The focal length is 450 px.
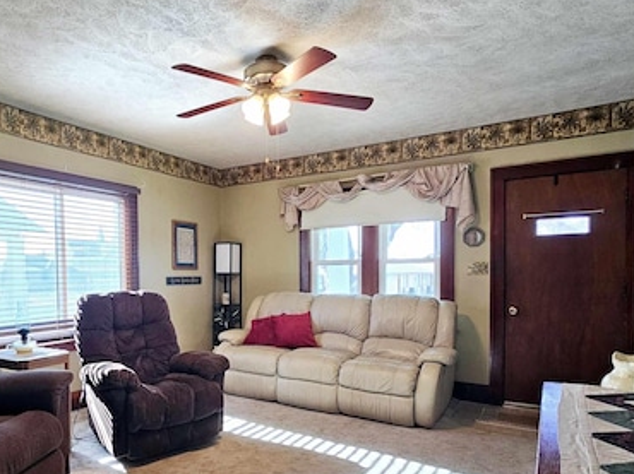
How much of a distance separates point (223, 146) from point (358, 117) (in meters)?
1.38

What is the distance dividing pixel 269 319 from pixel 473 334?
1.89 meters

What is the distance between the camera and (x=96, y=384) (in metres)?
2.49

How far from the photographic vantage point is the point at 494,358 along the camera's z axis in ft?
14.2

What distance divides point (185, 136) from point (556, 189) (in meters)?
3.20

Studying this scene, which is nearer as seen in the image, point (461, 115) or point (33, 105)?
point (33, 105)

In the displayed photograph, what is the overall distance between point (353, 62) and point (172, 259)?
9.12ft

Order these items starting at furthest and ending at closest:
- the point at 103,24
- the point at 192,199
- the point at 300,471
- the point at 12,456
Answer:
the point at 192,199
the point at 300,471
the point at 103,24
the point at 12,456

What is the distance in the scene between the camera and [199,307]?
503 cm

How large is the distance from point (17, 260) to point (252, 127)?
2238mm

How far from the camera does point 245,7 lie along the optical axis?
2.19m

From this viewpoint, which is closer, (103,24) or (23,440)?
(23,440)

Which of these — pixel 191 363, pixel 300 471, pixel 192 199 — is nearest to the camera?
pixel 300 471

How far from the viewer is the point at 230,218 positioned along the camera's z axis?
552 cm

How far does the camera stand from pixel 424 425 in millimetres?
3577

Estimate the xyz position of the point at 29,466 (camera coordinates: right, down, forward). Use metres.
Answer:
(-1.35, 1.09, 1.83)

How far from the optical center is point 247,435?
3.16 metres

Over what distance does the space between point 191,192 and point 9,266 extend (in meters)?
2.30

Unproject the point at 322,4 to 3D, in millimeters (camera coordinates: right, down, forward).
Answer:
(-4, -1058, 2247)

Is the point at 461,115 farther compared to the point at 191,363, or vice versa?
the point at 461,115

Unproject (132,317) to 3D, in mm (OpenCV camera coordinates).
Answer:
(-1391, 605, 3164)

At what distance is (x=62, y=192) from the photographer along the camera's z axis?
3541 mm

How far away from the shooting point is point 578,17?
265cm
